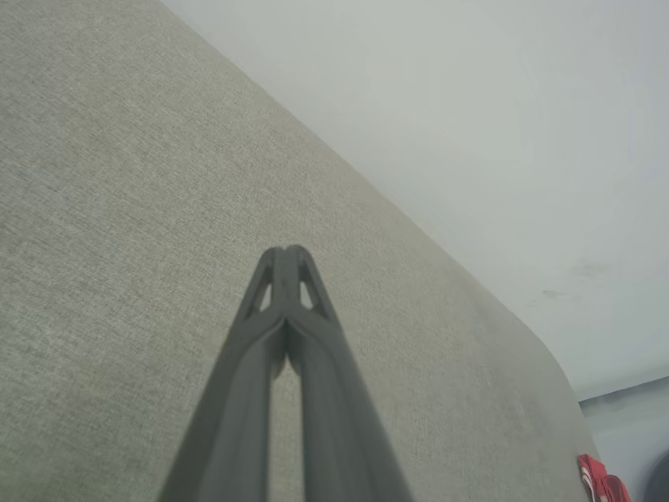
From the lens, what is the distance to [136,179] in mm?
215

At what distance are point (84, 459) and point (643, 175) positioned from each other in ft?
2.80

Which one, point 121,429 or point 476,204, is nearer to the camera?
point 121,429

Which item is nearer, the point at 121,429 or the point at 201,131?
the point at 121,429

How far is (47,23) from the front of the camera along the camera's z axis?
22.6 cm

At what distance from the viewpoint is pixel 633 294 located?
883 mm

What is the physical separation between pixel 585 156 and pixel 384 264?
1.634ft

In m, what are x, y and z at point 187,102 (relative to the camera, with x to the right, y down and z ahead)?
(-0.114, -0.116, 0.290)

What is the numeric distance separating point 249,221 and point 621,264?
0.85 m

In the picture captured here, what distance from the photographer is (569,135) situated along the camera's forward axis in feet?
2.10

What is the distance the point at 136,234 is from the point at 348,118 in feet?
1.62

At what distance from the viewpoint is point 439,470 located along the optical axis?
28.9 centimetres

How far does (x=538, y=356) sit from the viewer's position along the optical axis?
60.5 centimetres

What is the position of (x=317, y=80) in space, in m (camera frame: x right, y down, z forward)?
(-0.027, -0.262, 0.586)

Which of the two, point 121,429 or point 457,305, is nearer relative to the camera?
point 121,429

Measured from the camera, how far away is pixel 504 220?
759 mm

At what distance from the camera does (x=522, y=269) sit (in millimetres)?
845

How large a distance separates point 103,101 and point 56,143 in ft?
0.17

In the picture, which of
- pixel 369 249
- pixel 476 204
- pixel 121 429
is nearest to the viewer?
pixel 121 429

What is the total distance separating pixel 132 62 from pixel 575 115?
0.63m

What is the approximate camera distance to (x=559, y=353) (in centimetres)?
104.2

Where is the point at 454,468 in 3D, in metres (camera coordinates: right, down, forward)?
(0.088, 0.162, 0.301)

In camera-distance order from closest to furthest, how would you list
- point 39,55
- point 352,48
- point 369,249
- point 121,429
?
point 121,429, point 39,55, point 369,249, point 352,48
